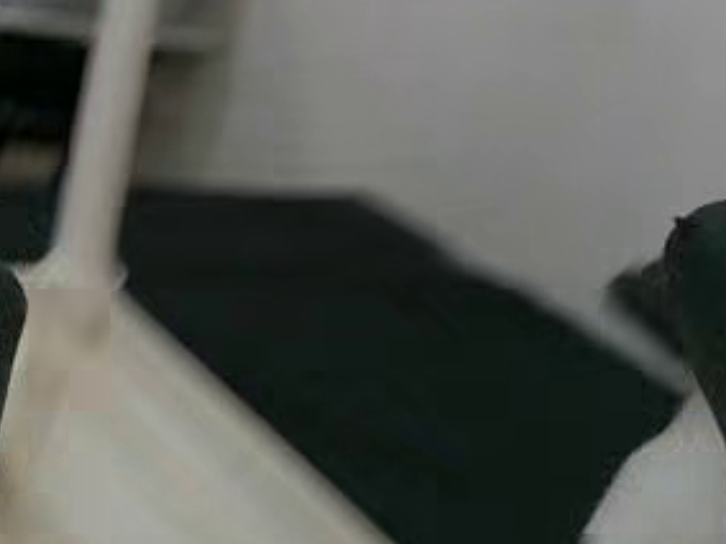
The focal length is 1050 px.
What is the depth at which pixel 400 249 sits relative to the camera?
0.940 meters

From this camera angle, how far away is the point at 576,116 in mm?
865

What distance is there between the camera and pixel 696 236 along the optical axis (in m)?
0.101

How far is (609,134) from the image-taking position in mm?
851

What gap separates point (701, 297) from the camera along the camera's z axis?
9.8 centimetres

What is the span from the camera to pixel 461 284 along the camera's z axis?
89.8 centimetres

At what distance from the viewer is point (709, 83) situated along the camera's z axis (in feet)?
2.677
